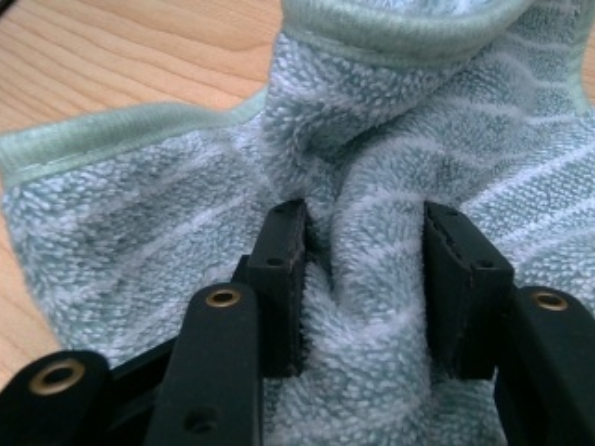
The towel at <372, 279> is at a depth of 8.7 centimeters.
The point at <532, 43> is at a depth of 12.5 centimeters.
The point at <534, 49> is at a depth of 12.7 centimeters.
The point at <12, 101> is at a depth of 16.2 centimeters.
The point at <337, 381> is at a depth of 7.7 centimeters.
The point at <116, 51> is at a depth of 17.7 centimeters.
